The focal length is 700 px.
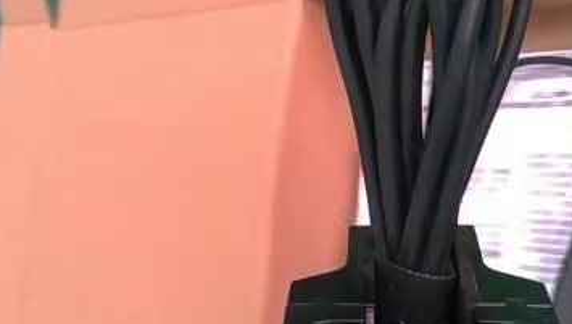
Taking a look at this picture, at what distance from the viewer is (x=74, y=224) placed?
0.40m

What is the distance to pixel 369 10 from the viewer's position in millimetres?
141

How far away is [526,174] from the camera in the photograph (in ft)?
0.86

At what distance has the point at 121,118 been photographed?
1.243ft

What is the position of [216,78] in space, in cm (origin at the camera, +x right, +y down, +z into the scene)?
(-3.0, -3.8, 33.3)

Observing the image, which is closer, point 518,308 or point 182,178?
point 518,308

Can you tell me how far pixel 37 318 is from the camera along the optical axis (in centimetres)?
41.3

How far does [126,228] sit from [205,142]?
68mm

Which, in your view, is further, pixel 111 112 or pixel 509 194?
pixel 111 112

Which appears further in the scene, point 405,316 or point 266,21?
point 266,21

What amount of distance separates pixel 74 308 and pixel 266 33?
0.18 m

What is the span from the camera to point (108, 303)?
1.207 feet

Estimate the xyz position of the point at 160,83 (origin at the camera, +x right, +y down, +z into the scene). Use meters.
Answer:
(-0.060, -0.038, 0.361)

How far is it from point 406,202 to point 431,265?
0.01 metres

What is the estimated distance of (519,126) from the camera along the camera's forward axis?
0.27m

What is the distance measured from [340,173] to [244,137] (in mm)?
46

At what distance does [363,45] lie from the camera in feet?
0.47

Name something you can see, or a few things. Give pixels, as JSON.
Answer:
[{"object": "data cable", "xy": [426, 84]}]
